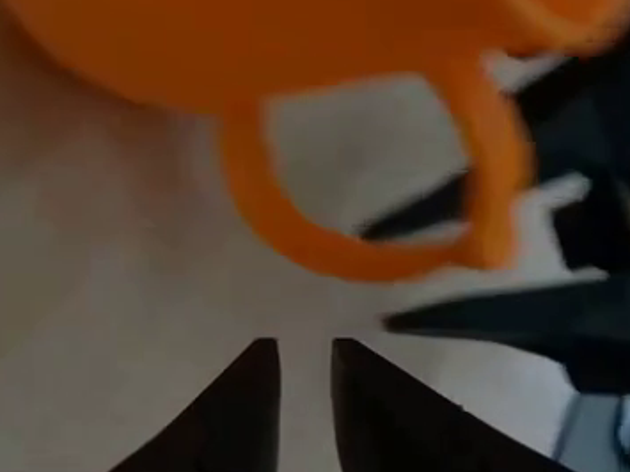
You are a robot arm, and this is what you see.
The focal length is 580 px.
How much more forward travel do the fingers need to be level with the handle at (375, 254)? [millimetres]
12 millimetres
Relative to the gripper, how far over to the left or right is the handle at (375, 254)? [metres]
Right 0.013 metres
